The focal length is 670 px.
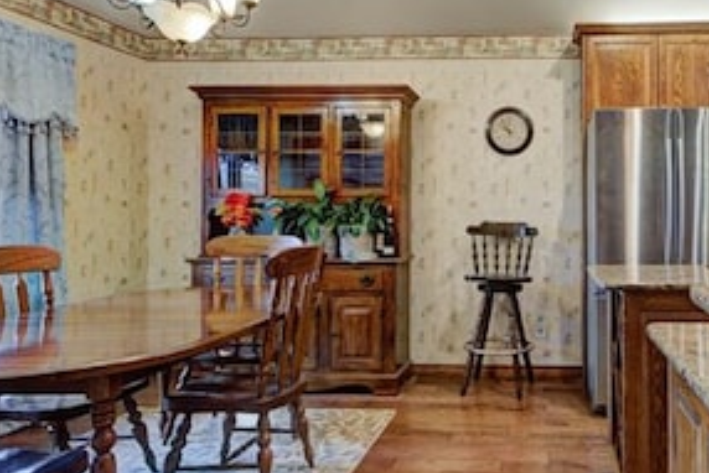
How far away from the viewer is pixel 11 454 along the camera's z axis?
225 cm

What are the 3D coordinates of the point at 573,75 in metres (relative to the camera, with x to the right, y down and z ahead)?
(1.54, -1.12, 4.40)

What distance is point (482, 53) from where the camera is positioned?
456cm

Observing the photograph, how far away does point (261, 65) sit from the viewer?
5037mm

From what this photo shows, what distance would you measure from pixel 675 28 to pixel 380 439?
300 cm

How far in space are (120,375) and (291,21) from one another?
10.6 ft

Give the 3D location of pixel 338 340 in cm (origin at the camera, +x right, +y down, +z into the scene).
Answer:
(-5, 65, 438)

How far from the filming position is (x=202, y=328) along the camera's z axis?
2432 millimetres

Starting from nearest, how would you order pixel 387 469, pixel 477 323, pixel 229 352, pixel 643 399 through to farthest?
pixel 643 399, pixel 387 469, pixel 229 352, pixel 477 323

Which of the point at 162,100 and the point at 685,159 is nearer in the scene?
the point at 685,159

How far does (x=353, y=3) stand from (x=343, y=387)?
8.15 feet

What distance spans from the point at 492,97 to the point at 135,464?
3022 millimetres

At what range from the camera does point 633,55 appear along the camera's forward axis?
3912mm

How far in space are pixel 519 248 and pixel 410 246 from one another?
773mm

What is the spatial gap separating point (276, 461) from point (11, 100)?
2.40 metres

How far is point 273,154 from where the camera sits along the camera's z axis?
471 cm

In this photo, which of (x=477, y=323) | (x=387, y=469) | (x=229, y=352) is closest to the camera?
(x=387, y=469)

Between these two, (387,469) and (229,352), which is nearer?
(387,469)

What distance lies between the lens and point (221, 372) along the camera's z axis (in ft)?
10.4

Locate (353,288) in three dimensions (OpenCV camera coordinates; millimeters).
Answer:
(40, 325, 4358)

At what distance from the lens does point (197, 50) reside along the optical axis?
5.14 meters

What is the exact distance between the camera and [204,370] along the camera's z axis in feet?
10.9

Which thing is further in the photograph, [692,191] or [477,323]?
[477,323]
